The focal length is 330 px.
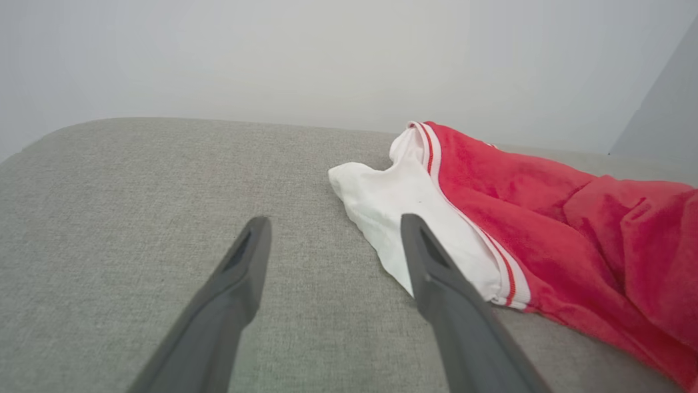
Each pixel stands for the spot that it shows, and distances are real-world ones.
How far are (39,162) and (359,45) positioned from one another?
40.8 cm

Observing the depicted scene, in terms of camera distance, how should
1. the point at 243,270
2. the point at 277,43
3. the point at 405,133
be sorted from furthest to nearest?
the point at 277,43 → the point at 405,133 → the point at 243,270

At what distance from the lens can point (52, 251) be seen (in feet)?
0.656

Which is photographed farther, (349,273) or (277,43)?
(277,43)

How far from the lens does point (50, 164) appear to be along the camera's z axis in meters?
0.277

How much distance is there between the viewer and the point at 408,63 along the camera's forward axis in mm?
501

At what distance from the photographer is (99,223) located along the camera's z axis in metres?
0.220

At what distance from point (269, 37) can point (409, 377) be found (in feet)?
1.511

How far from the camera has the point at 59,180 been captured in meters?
0.259

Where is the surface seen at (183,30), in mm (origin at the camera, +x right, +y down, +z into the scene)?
(-240, -240, 446)

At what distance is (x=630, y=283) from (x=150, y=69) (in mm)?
598

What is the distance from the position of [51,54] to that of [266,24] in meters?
0.334

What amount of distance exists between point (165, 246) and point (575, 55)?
2.047ft

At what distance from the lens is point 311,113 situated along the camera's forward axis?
54.5 centimetres

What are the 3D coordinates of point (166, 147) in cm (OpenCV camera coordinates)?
(-17.5, -4.7, 30.5)

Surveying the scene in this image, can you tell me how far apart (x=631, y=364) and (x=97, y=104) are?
69.8 centimetres

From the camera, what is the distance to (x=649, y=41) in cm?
49.9

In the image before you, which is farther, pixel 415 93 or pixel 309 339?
pixel 415 93

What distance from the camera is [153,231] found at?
21.8 centimetres

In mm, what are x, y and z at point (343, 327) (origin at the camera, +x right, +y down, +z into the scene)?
(-3, 69, 178)

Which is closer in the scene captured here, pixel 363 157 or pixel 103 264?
pixel 103 264

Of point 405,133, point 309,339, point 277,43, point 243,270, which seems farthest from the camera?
point 277,43

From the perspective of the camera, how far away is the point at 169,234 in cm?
21.7
